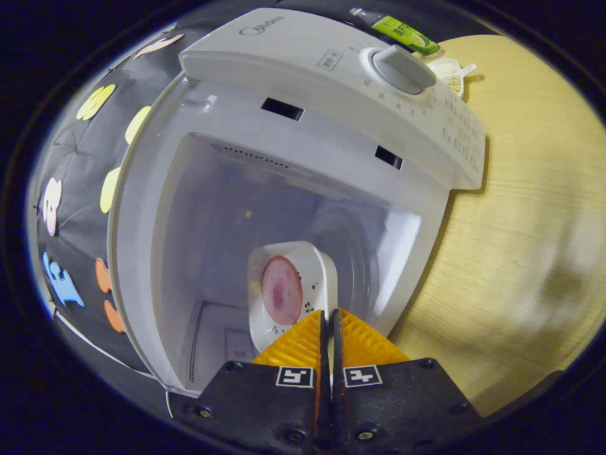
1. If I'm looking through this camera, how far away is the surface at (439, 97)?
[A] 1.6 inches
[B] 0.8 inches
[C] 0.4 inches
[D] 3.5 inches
[D] 3.5 inches
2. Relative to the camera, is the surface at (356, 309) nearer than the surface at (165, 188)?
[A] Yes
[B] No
[B] No
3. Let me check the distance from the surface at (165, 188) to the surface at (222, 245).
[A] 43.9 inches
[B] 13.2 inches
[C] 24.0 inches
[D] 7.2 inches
[B] 13.2 inches
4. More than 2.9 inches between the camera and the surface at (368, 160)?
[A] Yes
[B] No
[A] Yes
